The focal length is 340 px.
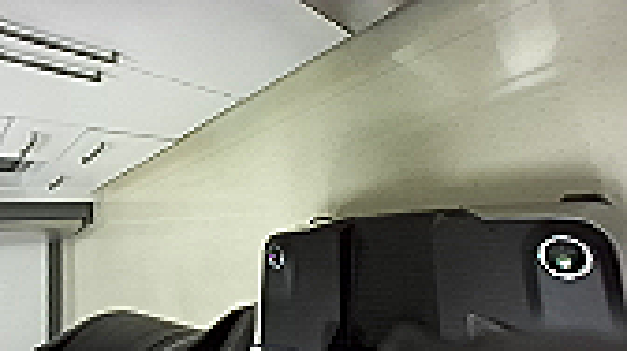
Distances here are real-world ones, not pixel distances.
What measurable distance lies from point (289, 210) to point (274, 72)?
1.488 ft

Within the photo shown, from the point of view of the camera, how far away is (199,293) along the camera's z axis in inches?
58.11

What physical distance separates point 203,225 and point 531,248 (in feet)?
4.231

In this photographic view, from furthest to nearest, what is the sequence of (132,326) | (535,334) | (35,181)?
(35,181), (535,334), (132,326)

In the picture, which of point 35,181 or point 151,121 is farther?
point 35,181

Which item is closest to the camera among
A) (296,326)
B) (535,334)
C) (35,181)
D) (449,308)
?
(535,334)

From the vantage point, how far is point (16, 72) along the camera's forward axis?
0.858 meters

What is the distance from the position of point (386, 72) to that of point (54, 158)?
4.897 ft

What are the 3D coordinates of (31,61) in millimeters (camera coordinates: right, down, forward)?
(-673, -274, 805)

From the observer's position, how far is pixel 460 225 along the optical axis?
53.0 cm

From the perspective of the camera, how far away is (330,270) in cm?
68.6

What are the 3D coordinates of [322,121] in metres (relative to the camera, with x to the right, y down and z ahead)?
(0.032, -0.174, 1.076)

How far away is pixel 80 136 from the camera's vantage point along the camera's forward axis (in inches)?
51.23

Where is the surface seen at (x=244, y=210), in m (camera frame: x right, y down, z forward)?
(-0.265, 0.137, 1.307)

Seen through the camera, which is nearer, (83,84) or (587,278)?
(587,278)

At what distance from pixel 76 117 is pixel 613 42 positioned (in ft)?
4.802

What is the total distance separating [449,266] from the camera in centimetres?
53.2

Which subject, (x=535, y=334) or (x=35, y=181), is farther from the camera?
(x=35, y=181)

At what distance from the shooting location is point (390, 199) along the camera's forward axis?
90.8 cm

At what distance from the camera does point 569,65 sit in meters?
0.685

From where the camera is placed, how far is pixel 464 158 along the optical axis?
0.796 m

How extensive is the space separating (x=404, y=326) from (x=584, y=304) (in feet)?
0.729

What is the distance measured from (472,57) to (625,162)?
0.369m
